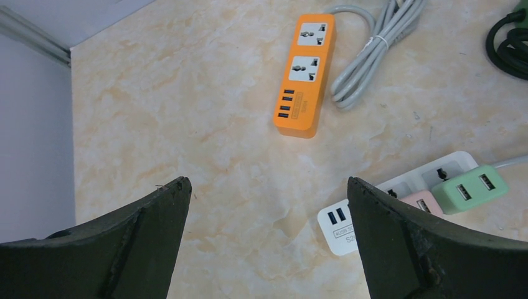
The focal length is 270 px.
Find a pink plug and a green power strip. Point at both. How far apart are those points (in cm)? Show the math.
Pink plug: pixel (422, 200), depth ≈ 21.3 cm
Green power strip: pixel (474, 188), depth ≈ 20.3 cm
Gap across the image ≈ 3.6 cm
Depth gap = 21.3 - 20.3 = 1.0 cm
Distance = sqrt(gap across the image^2 + depth gap^2) = sqrt(3.6^2 + 1.0^2) = 3.7 cm
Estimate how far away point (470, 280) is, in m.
0.06
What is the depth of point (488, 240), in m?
0.07
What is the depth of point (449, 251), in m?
0.07
